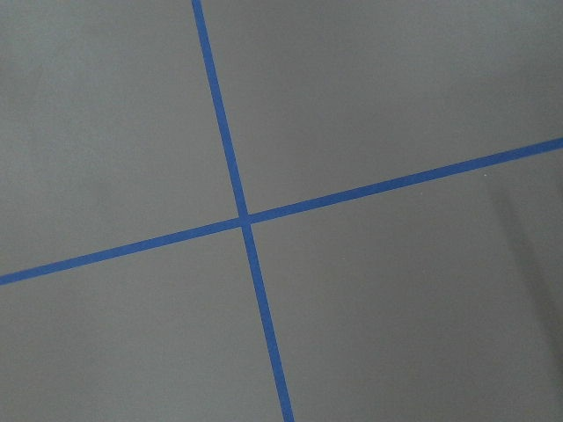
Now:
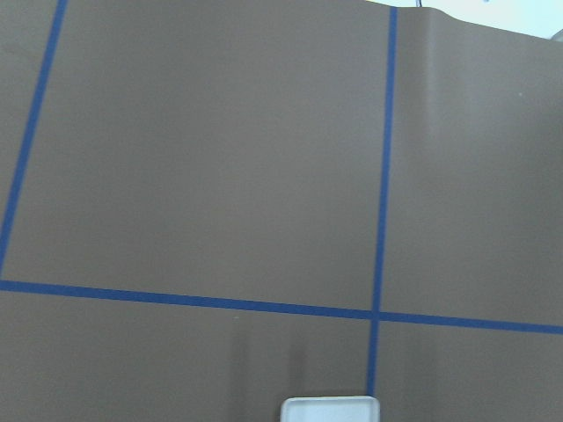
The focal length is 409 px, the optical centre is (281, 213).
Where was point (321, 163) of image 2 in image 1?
[459, 14]
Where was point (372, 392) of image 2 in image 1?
out of view
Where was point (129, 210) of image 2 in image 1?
[279, 130]
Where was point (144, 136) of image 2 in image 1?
[267, 54]
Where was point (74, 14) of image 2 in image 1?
out of view
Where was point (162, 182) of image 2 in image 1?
[300, 93]
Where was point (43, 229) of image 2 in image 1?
[208, 174]
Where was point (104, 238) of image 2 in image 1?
[265, 164]
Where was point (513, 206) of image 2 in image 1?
out of view
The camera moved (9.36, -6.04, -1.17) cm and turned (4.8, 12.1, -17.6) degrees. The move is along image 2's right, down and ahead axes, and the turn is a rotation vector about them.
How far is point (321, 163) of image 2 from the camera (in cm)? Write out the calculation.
In image 1: (459, 14)
Lens distortion: small
Without the rotation = (459, 14) rotated by (-4.8, -12.1, 17.6) degrees = (401, 111)
Parallax in x = 401 − 321 = 80 px
Pixels from centre = 401 − 281 = 120 px
Depth = (focal length × move right − pixels from centre × move ahead) / parallax = (409 × 9.36 − 120 × (-1.17)) / 80 = (3828.24 − (-140.4)) / 80 = 3968.64 / 80 = 49.6 cm
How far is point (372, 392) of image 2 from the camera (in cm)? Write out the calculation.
In image 1: out of view, so can't triangulate
Depth ≈ 44.9 cm
